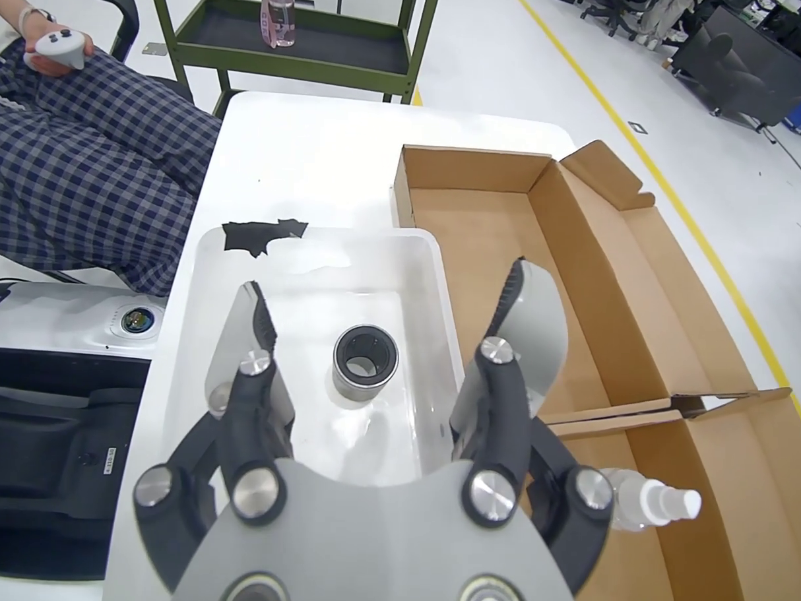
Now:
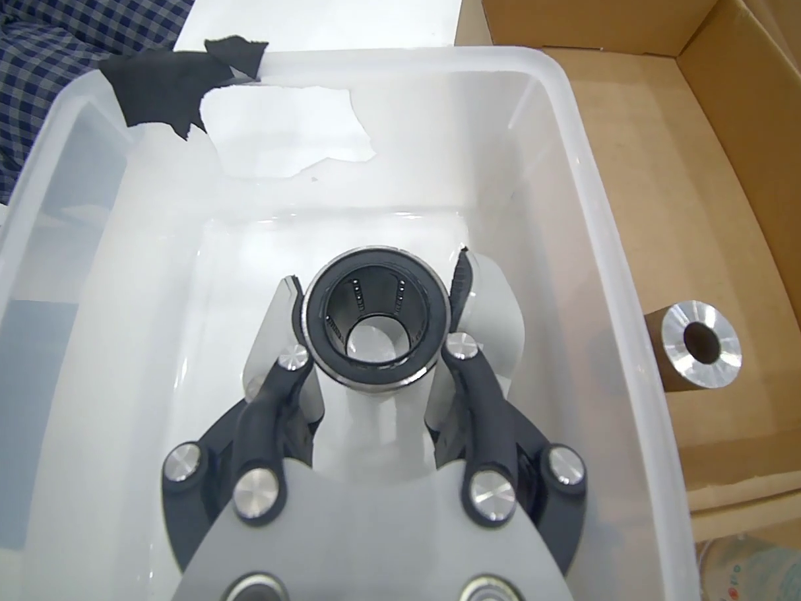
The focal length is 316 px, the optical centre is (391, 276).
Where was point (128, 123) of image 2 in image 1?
[225, 248]
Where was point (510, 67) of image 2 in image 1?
[414, 235]
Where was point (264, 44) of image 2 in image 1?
[306, 224]
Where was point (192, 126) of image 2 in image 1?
[261, 253]
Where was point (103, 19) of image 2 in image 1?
[129, 125]
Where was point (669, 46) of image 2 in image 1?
[521, 187]
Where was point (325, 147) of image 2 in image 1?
[326, 261]
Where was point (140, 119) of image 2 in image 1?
[232, 247]
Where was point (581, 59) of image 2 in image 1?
[467, 196]
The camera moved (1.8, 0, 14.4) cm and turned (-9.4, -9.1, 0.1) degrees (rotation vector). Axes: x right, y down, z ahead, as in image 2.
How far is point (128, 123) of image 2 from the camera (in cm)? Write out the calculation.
Same point in image 1: (225, 248)
Lens distortion: too large to triangulate
Estimated depth ≈ 13.0 cm
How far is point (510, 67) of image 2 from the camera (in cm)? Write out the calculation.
Same point in image 1: (414, 235)
Lens distortion: small
Corrected for the turn = (414, 235) rotated by (9.4, 9.1, -0.1) degrees = (467, 179)
Shift in y = 179 − 67 = 112 px
Pixels from centre = 179 − 276 = -97 px
Depth = (focal length × move down − pixels from centre × move ahead) ÷ shift = (316 × 0 − (-97) × 14.4) ÷ 112 = (0 − (-1396.8)) ÷ 112 = 1396.8 ÷ 112 = 12.5 cm
